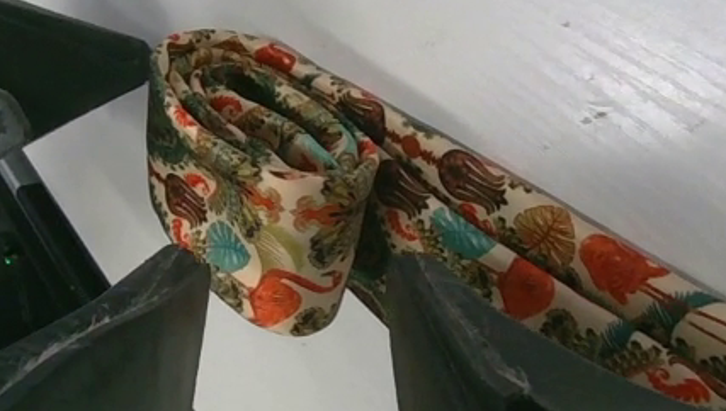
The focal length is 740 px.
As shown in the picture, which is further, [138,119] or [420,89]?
[138,119]

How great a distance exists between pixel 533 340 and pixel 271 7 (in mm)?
146

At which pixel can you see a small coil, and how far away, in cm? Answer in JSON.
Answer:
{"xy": [259, 174], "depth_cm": 15.4}

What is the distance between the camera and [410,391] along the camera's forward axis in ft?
0.403

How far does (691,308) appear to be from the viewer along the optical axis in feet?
0.437

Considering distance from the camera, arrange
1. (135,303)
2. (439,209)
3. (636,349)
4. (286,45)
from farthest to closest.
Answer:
1. (286,45)
2. (439,209)
3. (636,349)
4. (135,303)

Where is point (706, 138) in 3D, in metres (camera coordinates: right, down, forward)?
(0.060, -0.012, 0.133)

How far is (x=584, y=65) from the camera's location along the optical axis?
0.146 m

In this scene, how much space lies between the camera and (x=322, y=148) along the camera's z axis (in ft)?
0.549

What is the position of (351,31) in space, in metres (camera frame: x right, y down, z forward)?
(-0.003, -0.046, 0.190)

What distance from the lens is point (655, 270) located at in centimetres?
13.8

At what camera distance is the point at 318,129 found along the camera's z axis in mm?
175

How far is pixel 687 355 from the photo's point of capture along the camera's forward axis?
13.4 centimetres

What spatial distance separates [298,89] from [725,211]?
0.102m

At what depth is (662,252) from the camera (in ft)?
0.471

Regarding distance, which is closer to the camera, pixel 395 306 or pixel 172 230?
pixel 395 306

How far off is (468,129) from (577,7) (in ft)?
0.122

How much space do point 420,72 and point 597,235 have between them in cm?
5.8
